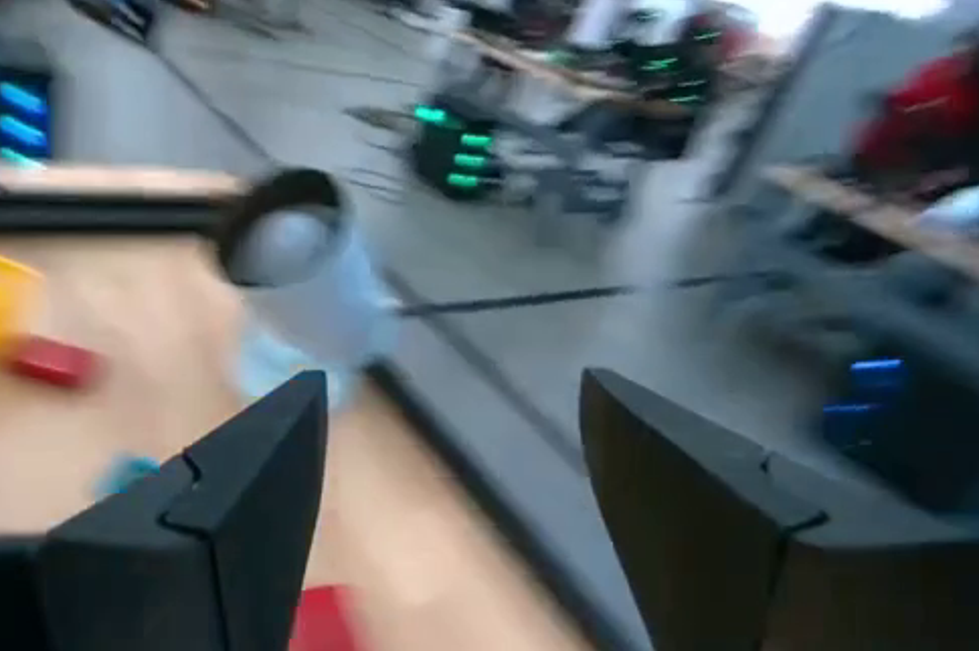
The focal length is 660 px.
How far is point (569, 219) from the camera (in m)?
3.97
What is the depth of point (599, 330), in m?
2.81
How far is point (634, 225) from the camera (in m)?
4.29
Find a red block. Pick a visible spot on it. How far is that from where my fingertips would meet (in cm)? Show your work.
Where the fingertips would meet: pixel (463, 399), depth: about 10.9 cm
Red block: pixel (53, 362), depth: about 49.5 cm
Ahead = object depth - fingertip depth = 49.5 - 10.9 = 38.6 cm
Right of the fingertips: about -27.3 cm
Down from the fingertips: about 3.9 cm
Total distance = sqrt(ahead^2 + right^2 + down^2) = sqrt(38.6^2 + (-27.3)^2 + 3.9^2) = 47.4 cm
